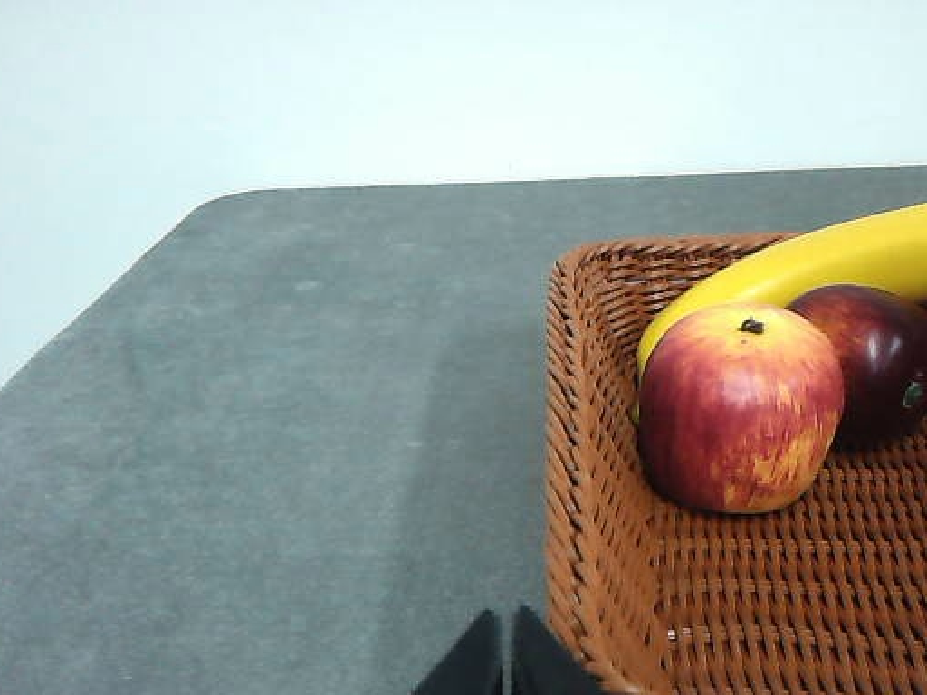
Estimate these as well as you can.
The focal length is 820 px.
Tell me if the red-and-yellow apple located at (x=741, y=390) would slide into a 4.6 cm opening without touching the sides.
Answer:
No.
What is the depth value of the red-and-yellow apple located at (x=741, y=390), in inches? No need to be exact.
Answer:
11 in.
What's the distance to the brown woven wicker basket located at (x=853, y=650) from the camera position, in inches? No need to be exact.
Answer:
10 in.
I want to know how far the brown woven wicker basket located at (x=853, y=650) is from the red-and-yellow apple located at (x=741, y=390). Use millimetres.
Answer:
88 mm.
